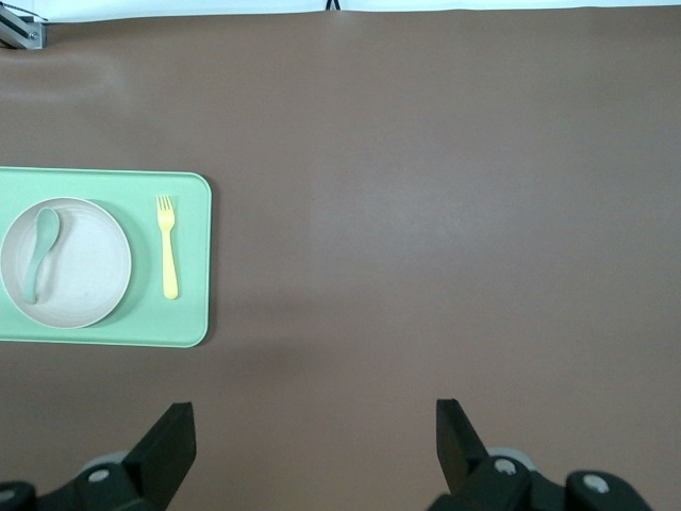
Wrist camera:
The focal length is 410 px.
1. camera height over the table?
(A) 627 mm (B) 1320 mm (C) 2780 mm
(A) 627 mm
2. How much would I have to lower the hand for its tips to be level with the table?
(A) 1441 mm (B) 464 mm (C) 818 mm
(B) 464 mm
